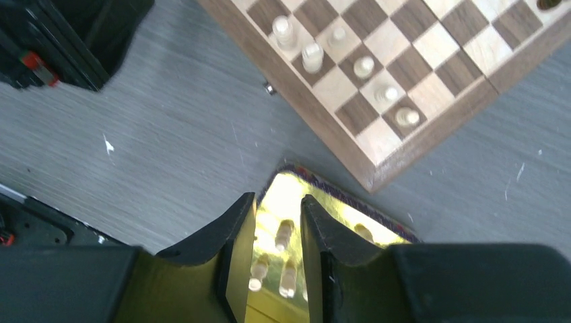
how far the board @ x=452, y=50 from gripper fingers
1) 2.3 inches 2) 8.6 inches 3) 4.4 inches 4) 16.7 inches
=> 2
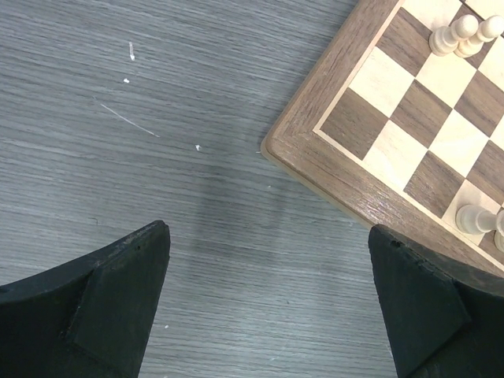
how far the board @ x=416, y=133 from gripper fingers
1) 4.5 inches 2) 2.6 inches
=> 1
